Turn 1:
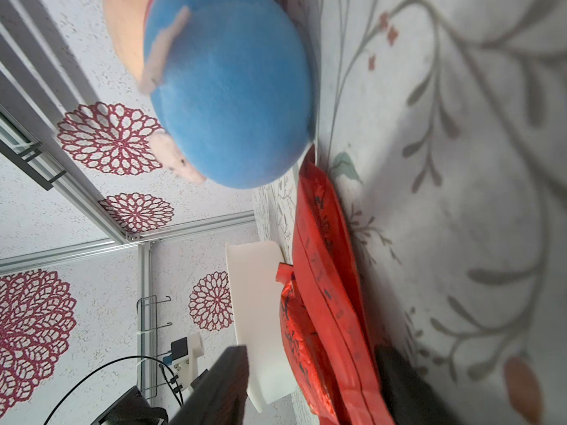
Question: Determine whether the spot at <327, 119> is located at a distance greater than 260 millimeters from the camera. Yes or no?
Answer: no

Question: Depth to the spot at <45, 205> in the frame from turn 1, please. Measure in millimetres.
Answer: 756 millimeters

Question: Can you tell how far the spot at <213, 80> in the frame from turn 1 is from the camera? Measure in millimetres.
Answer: 97 millimeters

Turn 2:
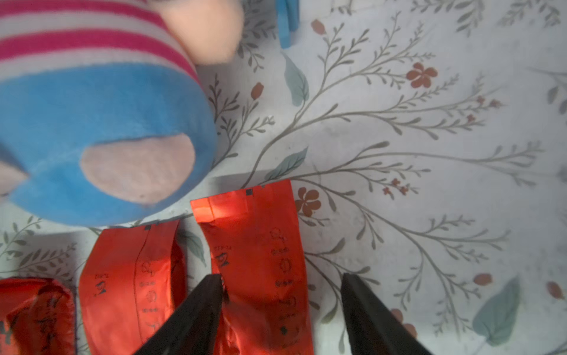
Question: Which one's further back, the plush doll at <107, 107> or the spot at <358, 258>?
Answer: the spot at <358, 258>

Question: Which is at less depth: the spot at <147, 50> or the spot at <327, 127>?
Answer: the spot at <147, 50>

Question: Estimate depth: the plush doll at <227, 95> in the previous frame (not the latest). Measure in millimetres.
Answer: 99 millimeters

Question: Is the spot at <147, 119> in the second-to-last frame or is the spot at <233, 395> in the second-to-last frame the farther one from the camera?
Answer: the spot at <147, 119> in the second-to-last frame

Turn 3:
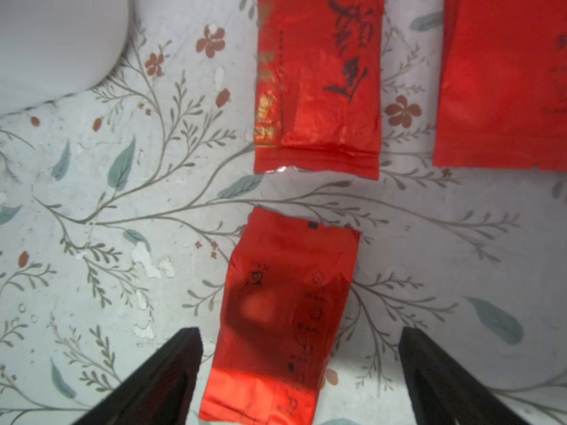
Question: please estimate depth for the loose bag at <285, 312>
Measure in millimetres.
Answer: 105 millimeters

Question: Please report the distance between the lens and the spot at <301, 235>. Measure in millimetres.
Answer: 111 millimeters

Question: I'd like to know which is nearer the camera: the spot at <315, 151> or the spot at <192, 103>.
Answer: the spot at <315, 151>

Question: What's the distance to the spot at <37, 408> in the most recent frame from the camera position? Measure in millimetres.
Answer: 173 millimeters

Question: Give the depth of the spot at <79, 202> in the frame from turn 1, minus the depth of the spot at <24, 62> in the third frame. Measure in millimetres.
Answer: 614 millimeters

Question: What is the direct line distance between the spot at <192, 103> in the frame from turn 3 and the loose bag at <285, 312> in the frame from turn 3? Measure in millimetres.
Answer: 113 millimeters

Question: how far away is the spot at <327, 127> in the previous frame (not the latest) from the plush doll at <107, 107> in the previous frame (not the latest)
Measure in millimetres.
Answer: 96 millimeters

